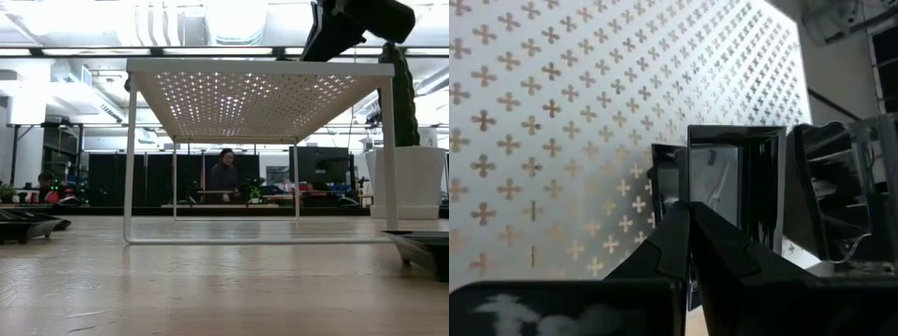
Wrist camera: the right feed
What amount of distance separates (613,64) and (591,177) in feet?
0.18

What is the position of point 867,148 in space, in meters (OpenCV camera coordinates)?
(1.694, -0.168, 2.682)

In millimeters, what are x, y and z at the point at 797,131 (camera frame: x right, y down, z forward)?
(75, -22, 185)

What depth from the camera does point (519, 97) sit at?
4.41 inches

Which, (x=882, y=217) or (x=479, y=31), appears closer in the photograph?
(x=479, y=31)

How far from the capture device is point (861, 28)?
10.278ft

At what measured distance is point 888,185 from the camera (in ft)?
7.99

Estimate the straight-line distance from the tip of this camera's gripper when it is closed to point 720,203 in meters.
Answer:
0.02

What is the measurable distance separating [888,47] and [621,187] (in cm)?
479.8

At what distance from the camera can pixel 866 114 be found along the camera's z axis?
371.9 centimetres

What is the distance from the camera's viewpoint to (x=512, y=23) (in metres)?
0.11

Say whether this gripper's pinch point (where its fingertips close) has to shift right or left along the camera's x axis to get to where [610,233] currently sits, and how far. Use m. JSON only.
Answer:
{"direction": "left", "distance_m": 0.035}

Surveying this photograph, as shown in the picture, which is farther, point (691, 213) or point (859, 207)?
point (859, 207)

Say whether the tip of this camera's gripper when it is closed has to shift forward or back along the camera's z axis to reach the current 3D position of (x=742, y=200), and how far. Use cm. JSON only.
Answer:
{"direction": "forward", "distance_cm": 2.1}

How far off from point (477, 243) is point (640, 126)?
84 mm

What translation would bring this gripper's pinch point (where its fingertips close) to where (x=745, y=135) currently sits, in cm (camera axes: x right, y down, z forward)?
(2.1, -3.1, 1.4)

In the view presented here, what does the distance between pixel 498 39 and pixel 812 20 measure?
137.95 inches

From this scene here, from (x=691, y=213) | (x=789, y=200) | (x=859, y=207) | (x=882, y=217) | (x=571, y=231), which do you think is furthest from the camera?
(x=882, y=217)

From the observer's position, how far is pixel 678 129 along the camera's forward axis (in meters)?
0.17

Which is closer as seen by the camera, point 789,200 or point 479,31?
point 479,31

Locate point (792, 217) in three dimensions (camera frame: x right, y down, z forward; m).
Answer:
(0.077, 0.032, 0.200)

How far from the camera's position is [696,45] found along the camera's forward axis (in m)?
0.19

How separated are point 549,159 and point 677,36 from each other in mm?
110

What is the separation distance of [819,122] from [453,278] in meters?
2.97

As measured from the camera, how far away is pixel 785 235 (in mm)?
211

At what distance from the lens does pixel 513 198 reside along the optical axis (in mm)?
105

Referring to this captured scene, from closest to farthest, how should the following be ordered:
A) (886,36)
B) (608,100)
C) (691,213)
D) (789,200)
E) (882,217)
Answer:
1. (691,213)
2. (608,100)
3. (789,200)
4. (882,217)
5. (886,36)
